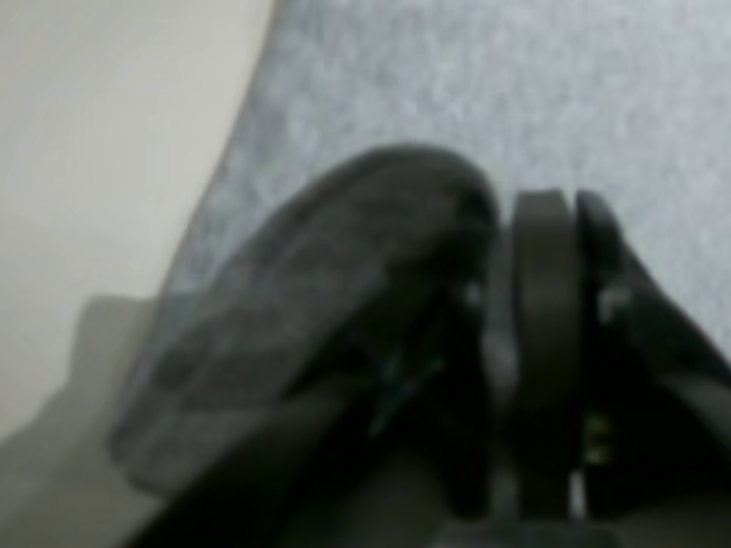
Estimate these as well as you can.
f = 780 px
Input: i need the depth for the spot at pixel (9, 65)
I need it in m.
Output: 0.173 m.
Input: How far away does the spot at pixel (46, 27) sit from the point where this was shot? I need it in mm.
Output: 177 mm.
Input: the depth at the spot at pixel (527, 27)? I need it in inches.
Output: 8.2 in.
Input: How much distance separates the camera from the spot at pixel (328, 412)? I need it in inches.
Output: 3.0 in.
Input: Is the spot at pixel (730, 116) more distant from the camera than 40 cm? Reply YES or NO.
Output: NO.
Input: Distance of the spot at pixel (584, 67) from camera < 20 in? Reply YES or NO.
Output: YES.
